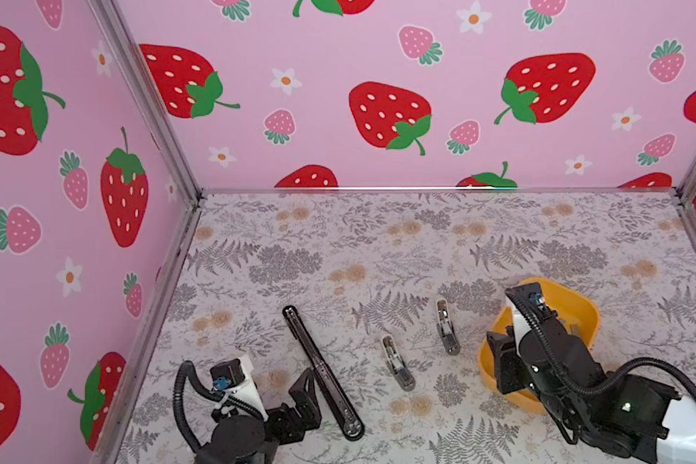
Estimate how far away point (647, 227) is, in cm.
117.8
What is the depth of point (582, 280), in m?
1.081
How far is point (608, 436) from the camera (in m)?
0.545
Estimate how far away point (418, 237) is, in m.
1.156
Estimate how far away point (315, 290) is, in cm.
106.5
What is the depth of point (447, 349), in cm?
97.1
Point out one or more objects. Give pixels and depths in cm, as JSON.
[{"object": "beige mini stapler", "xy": [445, 327], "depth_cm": 98.7}]
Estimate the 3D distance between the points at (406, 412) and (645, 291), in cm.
55.1
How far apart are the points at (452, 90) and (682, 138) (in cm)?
52.9
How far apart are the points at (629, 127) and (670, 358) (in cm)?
50.3
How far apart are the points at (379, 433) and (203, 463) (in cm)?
37.5
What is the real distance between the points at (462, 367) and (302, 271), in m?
0.392
